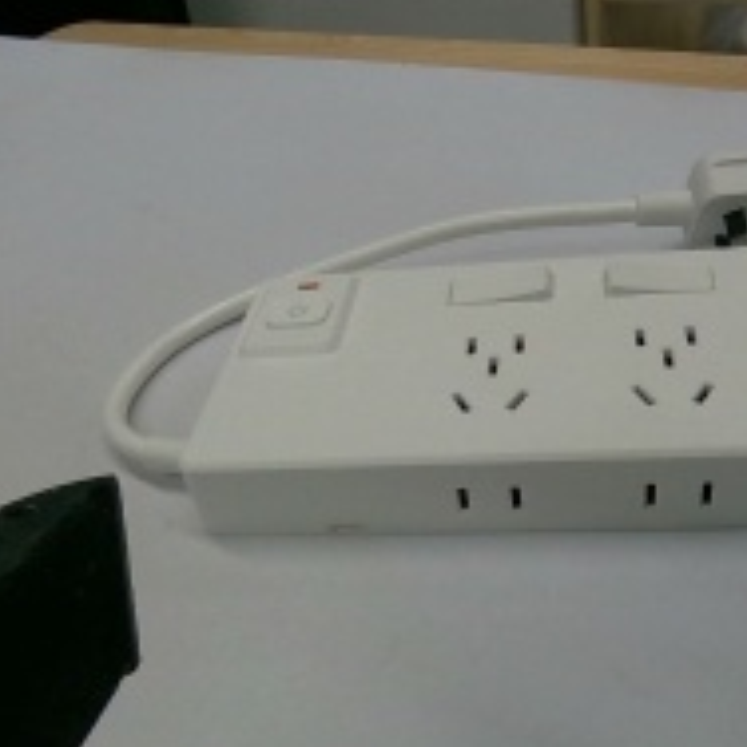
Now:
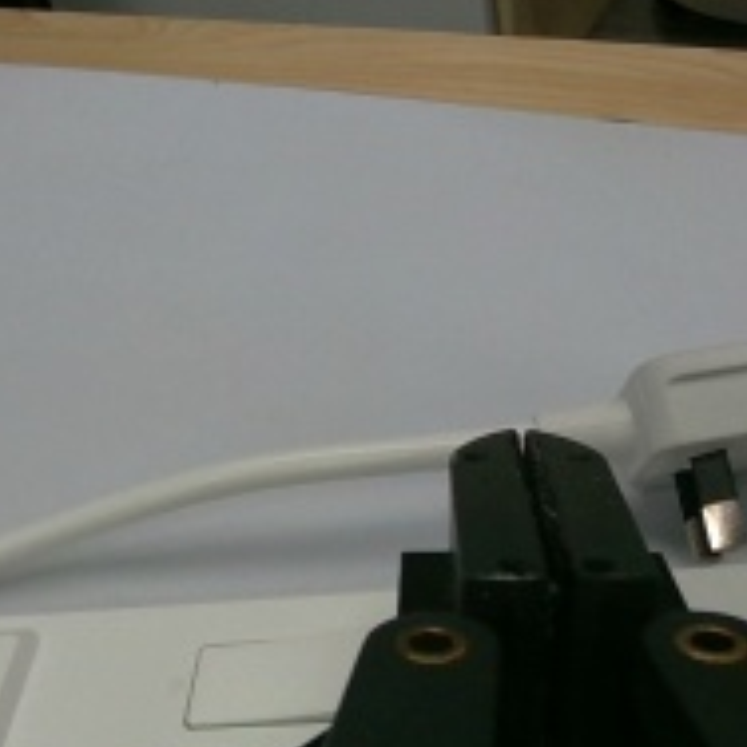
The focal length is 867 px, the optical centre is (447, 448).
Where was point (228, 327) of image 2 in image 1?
[429, 189]
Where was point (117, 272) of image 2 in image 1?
[349, 163]
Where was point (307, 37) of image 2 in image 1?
[461, 46]
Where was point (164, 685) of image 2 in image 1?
[435, 290]
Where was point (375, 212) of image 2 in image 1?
[524, 133]
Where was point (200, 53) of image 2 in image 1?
[380, 55]
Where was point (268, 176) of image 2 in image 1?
[447, 115]
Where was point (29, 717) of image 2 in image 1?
[363, 303]
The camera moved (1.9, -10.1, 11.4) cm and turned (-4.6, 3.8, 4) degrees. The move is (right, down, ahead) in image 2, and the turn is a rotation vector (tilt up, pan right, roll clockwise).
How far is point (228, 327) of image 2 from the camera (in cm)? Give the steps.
In image 1: (429, 189)
Lens distortion: small
With the camera's turn undone = (429, 189) rotated by (4.6, -3.8, -4) degrees = (349, 114)
Disparity in y = 114 - 327 = -213 px
Pixels from centre = 114 - 448 = -334 px
Depth = (focal length * move down - pixels from centre * move ahead) / disparity = (867 * (-10.1) - (-334) * 11.4) / (-213) = (-8756.7 - (-3807.6)) / (-213) = -4949.1 / (-213) = 23.2 cm
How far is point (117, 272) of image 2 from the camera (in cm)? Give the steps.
In image 1: (349, 163)
Lens distortion: small
With the camera's turn undone = (349, 163) rotated by (4.6, -3.8, -4) degrees = (263, 90)
Disparity in y = 90 - 272 = -182 px
Pixels from centre = 90 - 448 = -358 px
Depth = (focal length * move down - pixels from centre * move ahead) / disparity = (867 * (-10.1) - (-358) * 11.4) / (-182) = (-8756.7 - (-4081.2)) / (-182) = -4675.5 / (-182) = 25.7 cm
